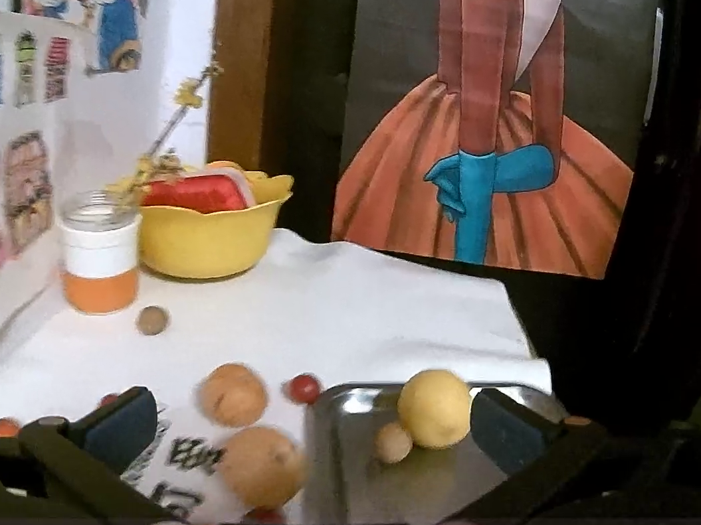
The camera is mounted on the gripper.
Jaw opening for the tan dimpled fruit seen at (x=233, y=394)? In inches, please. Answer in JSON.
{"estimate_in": 1.8}
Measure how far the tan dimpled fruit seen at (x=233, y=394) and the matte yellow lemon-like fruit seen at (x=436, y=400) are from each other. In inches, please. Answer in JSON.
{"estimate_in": 5.4}
